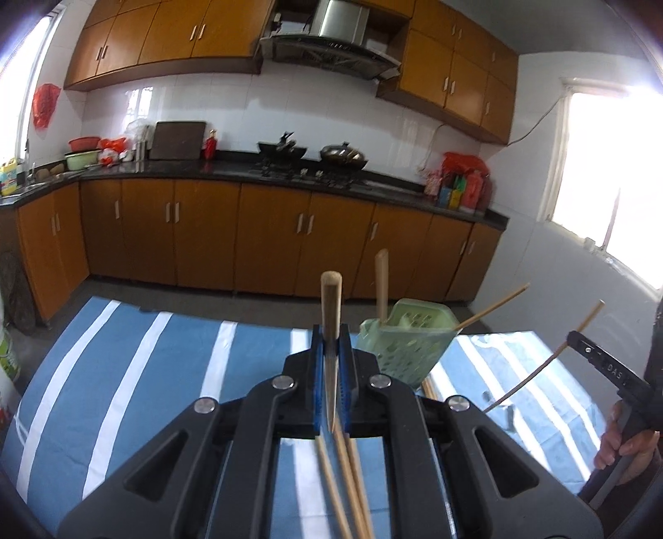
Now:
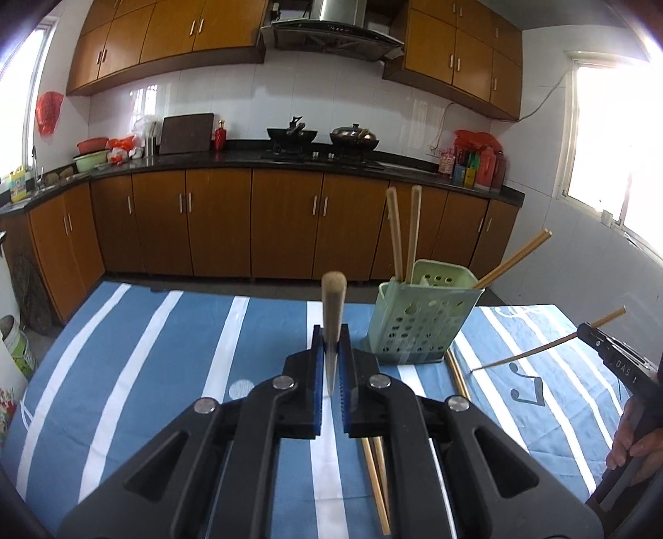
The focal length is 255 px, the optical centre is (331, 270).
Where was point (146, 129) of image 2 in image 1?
[138, 132]
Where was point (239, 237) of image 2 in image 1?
[224, 250]
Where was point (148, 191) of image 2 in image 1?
[136, 197]
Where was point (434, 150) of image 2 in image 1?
[421, 171]
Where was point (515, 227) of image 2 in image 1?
[498, 249]
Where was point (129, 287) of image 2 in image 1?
[118, 305]
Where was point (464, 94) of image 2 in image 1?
[456, 117]
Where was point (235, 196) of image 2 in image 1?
[222, 209]
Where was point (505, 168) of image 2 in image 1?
[491, 191]
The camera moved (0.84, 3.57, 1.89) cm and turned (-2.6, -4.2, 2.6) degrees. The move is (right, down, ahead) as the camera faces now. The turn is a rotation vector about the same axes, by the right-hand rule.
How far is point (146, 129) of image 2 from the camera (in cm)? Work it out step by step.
Match in image 1: (138, 132)
Lens distortion: too large to triangulate
Depth ≈ 128.9 cm
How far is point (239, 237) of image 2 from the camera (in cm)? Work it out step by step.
Match in image 1: (224, 250)
Lens distortion: too large to triangulate
Depth ≈ 137.6 cm
